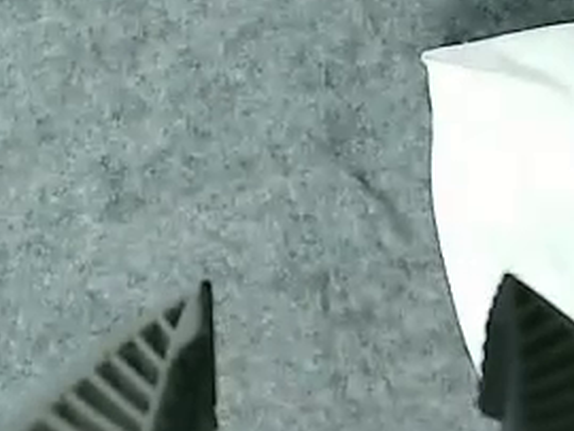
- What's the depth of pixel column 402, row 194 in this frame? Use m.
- Approx. 0.278 meters
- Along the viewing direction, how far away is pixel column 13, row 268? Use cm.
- Approx. 30.7 centimeters
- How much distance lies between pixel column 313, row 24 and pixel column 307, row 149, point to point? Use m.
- Approx. 0.037 meters
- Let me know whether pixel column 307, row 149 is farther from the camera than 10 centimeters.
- Yes
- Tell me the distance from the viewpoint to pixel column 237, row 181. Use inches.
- Approx. 11.3 inches
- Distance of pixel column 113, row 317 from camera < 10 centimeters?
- No
